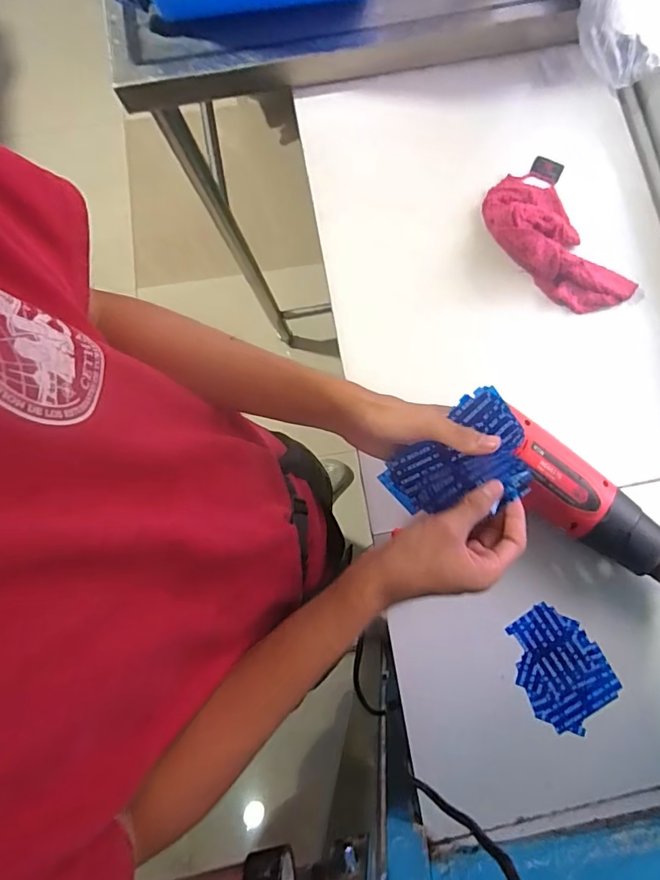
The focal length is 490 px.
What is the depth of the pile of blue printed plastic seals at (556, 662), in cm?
51.3
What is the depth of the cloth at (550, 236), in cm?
58.5
